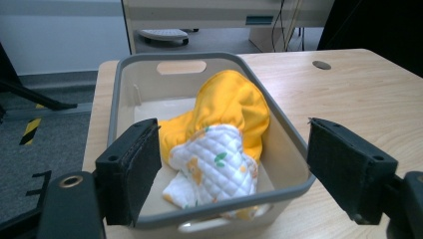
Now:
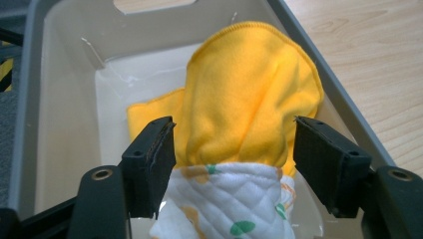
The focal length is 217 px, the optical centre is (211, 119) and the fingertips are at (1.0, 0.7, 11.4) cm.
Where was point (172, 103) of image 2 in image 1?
[185, 118]
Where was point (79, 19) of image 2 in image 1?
[136, 74]
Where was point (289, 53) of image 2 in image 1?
[248, 86]
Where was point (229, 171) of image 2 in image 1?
[215, 129]
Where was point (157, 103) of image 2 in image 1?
[175, 119]
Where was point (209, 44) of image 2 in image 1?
[209, 81]
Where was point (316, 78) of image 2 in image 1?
[263, 100]
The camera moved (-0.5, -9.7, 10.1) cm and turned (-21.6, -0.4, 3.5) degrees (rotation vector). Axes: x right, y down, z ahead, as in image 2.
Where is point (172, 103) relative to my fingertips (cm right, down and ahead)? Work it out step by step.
Match in image 1: (185, 118)
Lens distortion: small
Corrected for the turn = (185, 118) rotated by (21.6, 0.4, -3.5) degrees = (182, 34)
Disparity in y = 34 - 103 = -69 px
Pixels from centre = 34 - 119 = -85 px
Depth = (focal length * move down - pixels from centre * move ahead) / disparity = (217 * (-9.7) - (-85) * 10.1) / (-69) = (-2104.9 - (-858.5)) / (-69) = -1246.4 / (-69) = 18.1 cm
Right of the camera = (x - centre x) * depth / focal length = (172 - 211) * 18.1 / 217 = -3.3 cm
Down from the camera = (y - centre y) * depth / focal length = (103 - 119) * 18.1 / 217 = -1.3 cm
From the fingertips = (right, down, depth) - fingertips = (-3.3, -1.3, 18.1) - (1.0, 0.7, 11.4) = (-4.3, -2.0, 6.7) cm
Between the fingers? no
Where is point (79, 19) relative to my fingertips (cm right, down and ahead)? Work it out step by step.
Match in image 1: (136, 74)
Lens distortion: small
Corrected for the turn = (136, 74) rotated by (21.6, 0.4, -3.5) degrees = (120, -17)
Disparity in x = 120 - 79 = 41 px
Pixels from centre = 120 - 211 = -91 px
Depth = (focal length * move right - pixels from centre * move ahead) / disparity = (217 * (-0.5) - (-91) * 10.1) / 41 = (-108.5 - (-919.1)) / 41 = 810.6 / 41 = 19.8 cm
Right of the camera: about -12.2 cm
Down from the camera: about -9.3 cm
From the fingertips = (right, down, depth) - fingertips = (-12.2, -9.3, 19.8) - (1.0, 0.7, 11.4) = (-13.2, -10.0, 8.4) cm
Between the fingers? no
